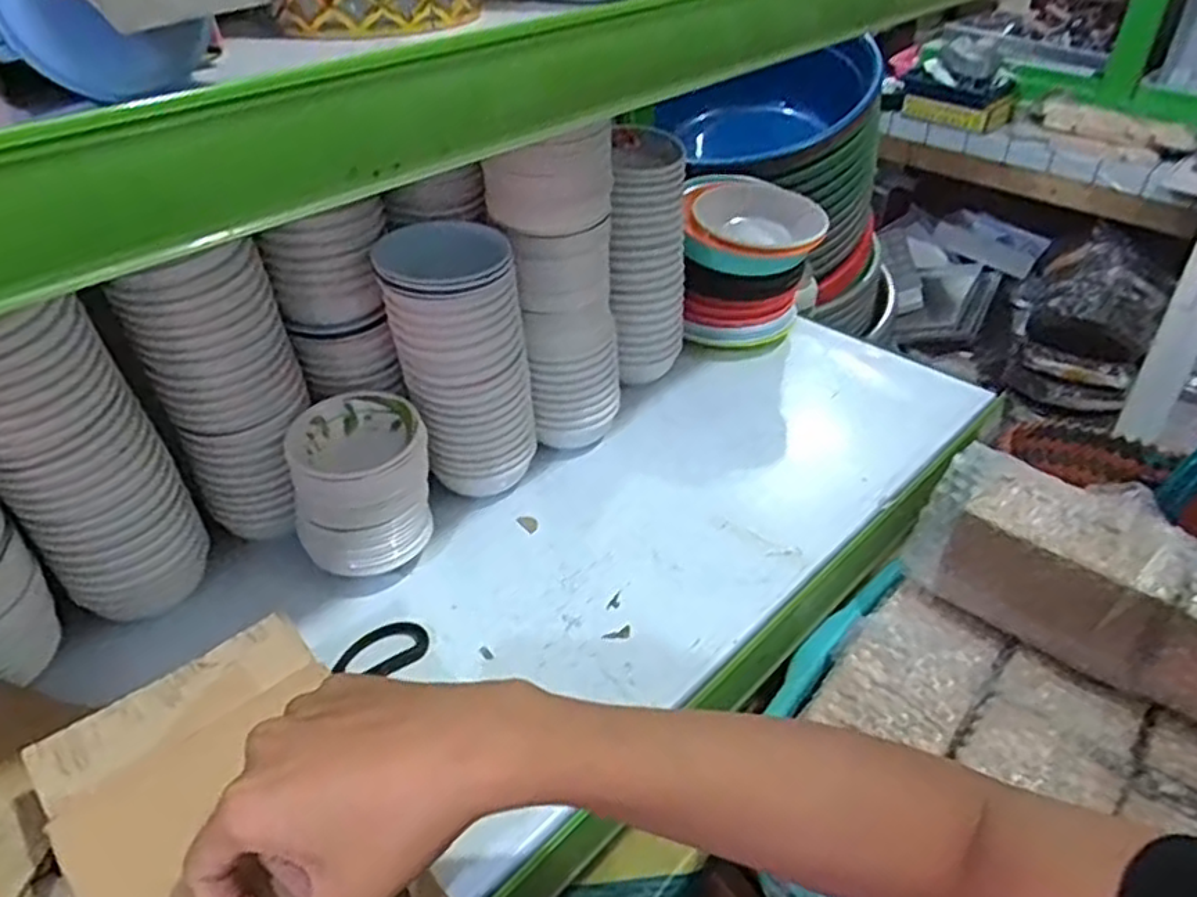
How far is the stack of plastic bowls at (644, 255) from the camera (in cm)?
72.2
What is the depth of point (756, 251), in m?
0.757
